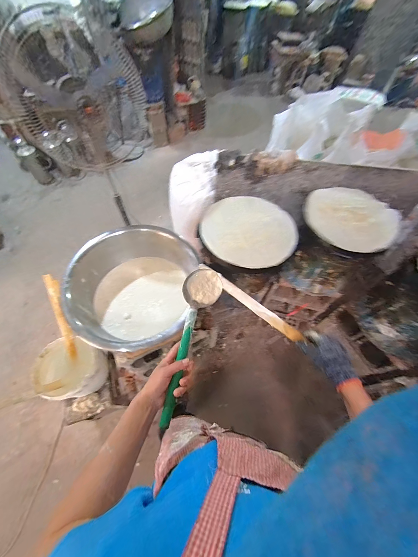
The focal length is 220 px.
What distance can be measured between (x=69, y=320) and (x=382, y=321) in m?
1.30

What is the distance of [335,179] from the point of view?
1.17 meters

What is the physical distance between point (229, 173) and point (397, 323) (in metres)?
1.12

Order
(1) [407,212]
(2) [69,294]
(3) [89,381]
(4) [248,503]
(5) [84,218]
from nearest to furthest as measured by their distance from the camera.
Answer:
(4) [248,503]
(2) [69,294]
(3) [89,381]
(1) [407,212]
(5) [84,218]

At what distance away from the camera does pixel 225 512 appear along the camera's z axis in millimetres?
200

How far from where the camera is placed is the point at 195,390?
1291mm

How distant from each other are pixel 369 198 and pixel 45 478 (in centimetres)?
215.4

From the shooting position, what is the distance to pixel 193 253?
2.890ft

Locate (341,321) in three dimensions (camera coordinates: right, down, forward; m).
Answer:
(0.825, 0.267, 1.348)

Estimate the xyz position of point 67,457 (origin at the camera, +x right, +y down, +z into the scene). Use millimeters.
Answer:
(-750, 950, 1142)

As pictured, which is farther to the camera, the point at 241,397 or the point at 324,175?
the point at 241,397

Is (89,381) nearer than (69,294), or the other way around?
(69,294)

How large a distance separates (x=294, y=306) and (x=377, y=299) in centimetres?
51.7

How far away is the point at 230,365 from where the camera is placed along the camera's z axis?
1426 mm

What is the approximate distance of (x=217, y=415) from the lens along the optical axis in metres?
1.25

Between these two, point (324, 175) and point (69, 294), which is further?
point (324, 175)

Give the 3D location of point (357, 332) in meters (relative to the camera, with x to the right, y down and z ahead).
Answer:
(0.881, 0.318, 1.276)

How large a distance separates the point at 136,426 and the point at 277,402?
1189 mm

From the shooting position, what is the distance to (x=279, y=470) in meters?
0.29

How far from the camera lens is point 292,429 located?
124.1cm

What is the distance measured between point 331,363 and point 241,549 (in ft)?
1.20

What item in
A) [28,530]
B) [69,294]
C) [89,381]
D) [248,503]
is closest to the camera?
[248,503]

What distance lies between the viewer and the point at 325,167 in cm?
108.6
